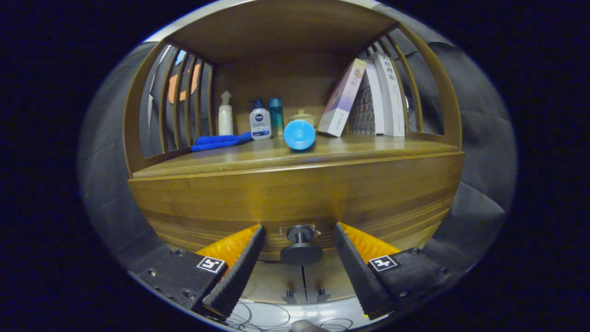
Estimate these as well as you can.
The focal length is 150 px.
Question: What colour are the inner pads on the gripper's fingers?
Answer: Orange-yellow

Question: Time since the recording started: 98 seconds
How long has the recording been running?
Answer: 98 seconds

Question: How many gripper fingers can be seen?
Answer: Two

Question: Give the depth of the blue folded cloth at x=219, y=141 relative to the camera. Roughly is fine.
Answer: 31 centimeters

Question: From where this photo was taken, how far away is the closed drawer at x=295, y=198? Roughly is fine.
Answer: 13 centimeters

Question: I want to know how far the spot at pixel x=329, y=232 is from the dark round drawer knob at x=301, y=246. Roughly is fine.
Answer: 5 centimeters

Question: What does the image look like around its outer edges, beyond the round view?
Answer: Black or very dark

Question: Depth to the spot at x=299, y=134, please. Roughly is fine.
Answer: 15 centimeters

